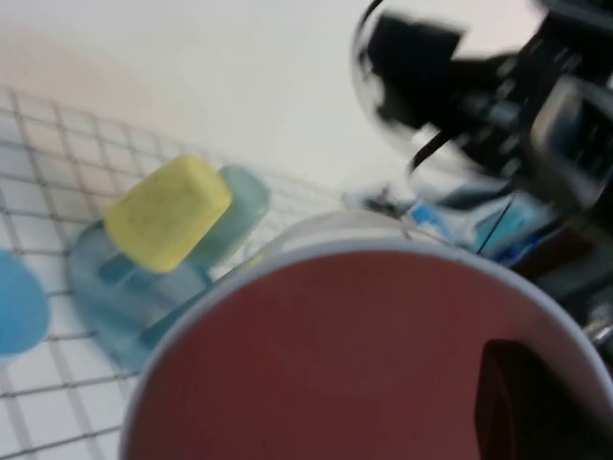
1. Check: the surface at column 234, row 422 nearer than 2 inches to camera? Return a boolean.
False
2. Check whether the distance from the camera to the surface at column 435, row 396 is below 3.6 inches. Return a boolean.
False
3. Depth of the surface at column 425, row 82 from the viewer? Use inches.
11.0
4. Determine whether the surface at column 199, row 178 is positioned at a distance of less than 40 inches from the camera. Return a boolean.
True
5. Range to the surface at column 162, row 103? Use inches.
28.1
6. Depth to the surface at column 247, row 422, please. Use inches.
5.9
